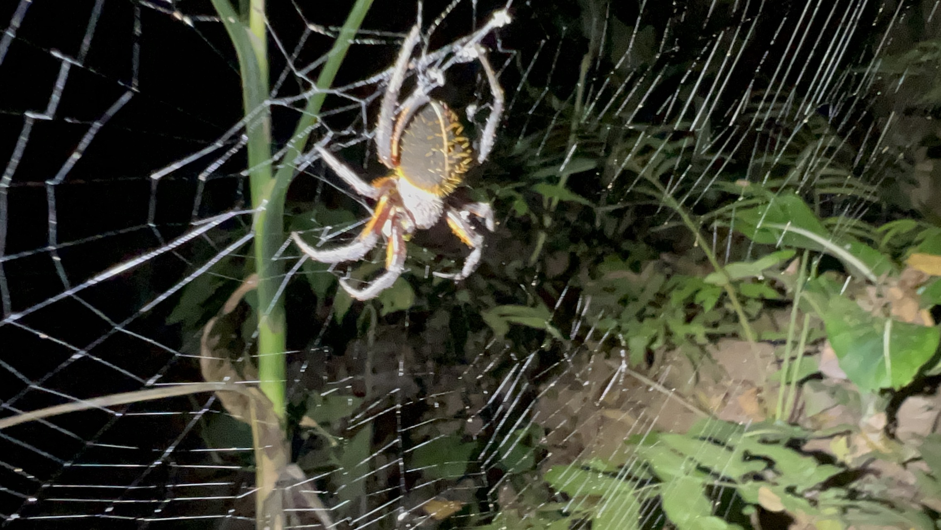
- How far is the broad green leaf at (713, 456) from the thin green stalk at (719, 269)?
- The broad green leaf at (713, 456) and the thin green stalk at (719, 269) are 6.2 inches apart.
